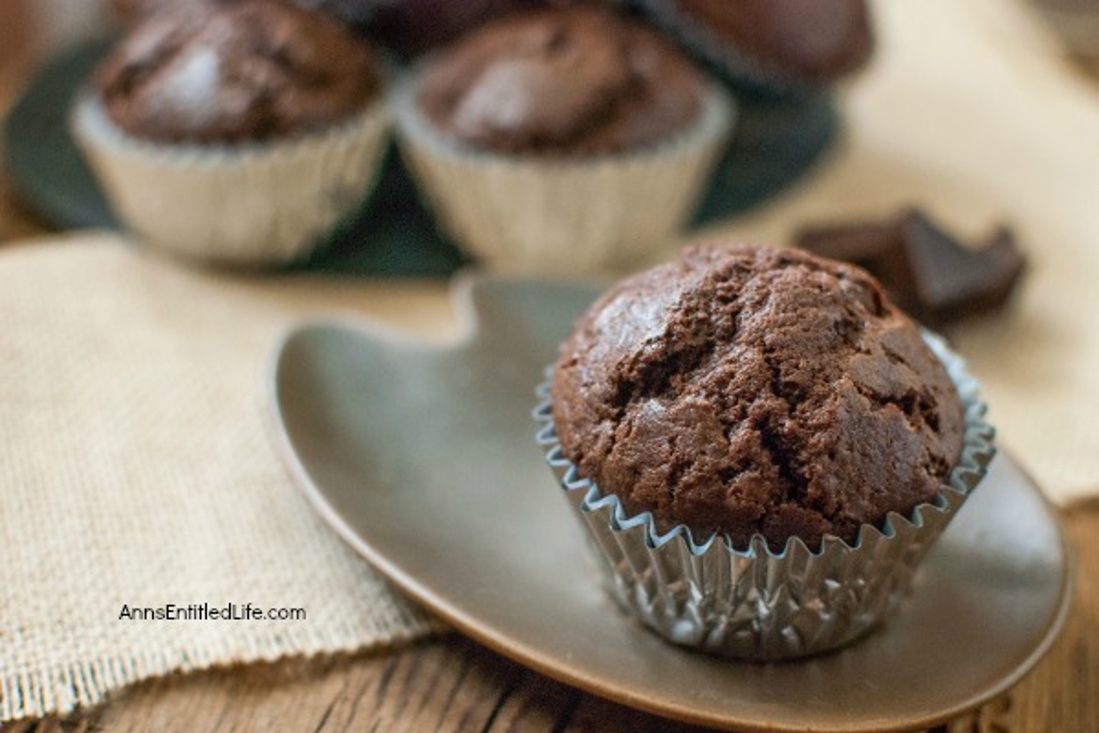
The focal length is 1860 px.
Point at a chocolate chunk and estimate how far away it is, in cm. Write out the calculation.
Pixel: (925, 264)
Edge pixels: (797, 235), (1015, 284)
Size in the image = √((1015 - 797)² + (284 - 235)²) = 223 px
Real size ≈ 4.6 cm
Distance from the camera = focal length × real size / size in the image = 1860 × 4.6 / 223 = 38.4 cm
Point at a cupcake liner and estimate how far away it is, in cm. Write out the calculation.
Pixel: (762, 576)
Edge pixels: (605, 579), (949, 521)
Size in the image = √((949 - 605)² + (579 - 521)²) = 349 px
Real size ≈ 5.2 cm
Distance from the camera = focal length × real size / size in the image = 1860 × 5.2 / 349 = 27.7 cm
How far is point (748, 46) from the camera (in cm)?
43.5
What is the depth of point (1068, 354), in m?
0.383
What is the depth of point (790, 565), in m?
0.268
